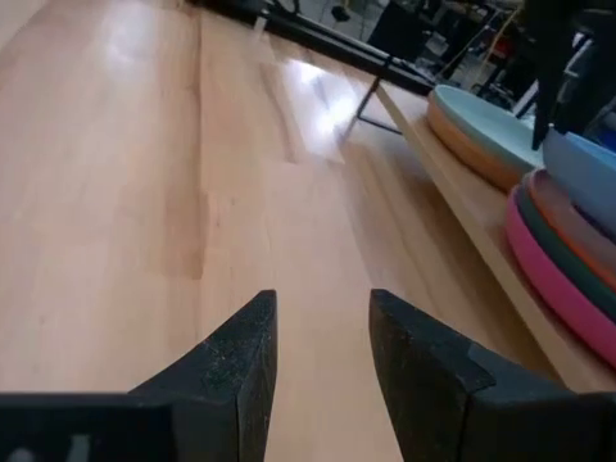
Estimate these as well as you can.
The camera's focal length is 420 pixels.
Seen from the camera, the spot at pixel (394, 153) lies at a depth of 0.456 meters.
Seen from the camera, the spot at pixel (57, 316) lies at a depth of 0.161 meters.
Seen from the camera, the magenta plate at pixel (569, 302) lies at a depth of 0.227 meters.
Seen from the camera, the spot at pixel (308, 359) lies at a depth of 0.203 meters.
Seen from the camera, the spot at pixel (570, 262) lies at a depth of 0.227 meters.
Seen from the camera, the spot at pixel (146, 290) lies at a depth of 0.189 meters.
